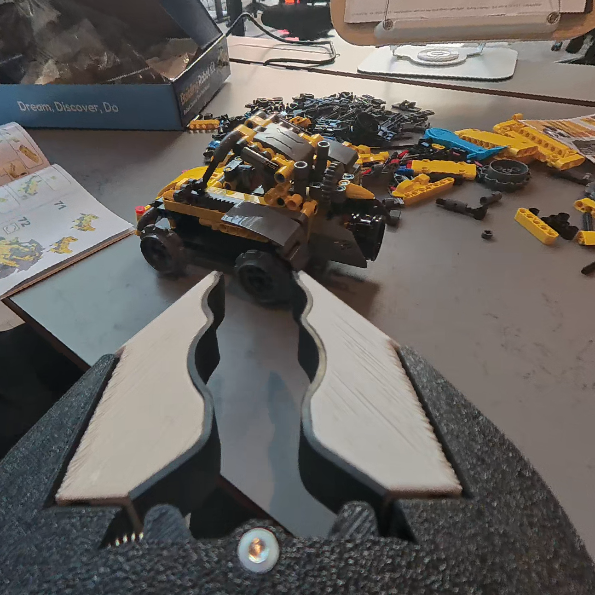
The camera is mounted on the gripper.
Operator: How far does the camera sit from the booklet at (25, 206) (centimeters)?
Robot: 33.9 cm
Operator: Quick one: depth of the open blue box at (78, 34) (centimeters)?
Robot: 48.7 cm
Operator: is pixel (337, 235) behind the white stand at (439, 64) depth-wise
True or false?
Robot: false
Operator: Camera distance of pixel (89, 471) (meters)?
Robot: 0.061 m
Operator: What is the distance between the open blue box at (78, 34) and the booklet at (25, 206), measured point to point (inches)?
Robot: 12.0 in
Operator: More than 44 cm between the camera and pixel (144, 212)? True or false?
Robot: false
